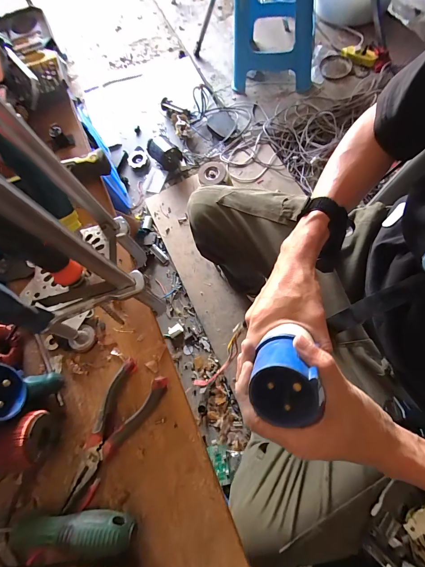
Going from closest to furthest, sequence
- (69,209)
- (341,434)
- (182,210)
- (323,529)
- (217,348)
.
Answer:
(341,434)
(69,209)
(323,529)
(217,348)
(182,210)

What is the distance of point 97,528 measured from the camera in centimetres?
27.5

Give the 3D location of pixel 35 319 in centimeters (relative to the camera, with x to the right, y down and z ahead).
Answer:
(-15.6, 3.1, 27.0)

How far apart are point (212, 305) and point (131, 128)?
3.516 ft

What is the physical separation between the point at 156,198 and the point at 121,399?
1092mm

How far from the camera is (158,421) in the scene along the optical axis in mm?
320

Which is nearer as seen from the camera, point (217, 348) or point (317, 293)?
point (317, 293)

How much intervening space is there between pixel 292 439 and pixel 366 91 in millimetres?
1590

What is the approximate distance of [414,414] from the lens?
389 mm

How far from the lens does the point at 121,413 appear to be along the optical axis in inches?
13.00

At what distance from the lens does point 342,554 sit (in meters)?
0.421

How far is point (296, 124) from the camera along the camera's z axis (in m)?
1.249

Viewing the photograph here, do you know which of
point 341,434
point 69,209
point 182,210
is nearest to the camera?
point 341,434

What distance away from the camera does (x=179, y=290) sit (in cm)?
114.1

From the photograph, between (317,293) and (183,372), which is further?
(183,372)

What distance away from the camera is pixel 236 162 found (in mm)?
1249

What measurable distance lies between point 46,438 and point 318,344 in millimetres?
291

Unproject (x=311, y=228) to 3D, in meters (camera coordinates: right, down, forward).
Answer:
(0.117, -0.065, 0.321)

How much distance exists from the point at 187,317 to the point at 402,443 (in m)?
0.902

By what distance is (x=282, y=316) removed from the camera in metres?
0.294

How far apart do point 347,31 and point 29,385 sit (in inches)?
78.84

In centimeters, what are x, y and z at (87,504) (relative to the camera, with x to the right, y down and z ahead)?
(-12.2, 21.8, 30.2)

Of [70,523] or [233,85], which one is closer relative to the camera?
[70,523]
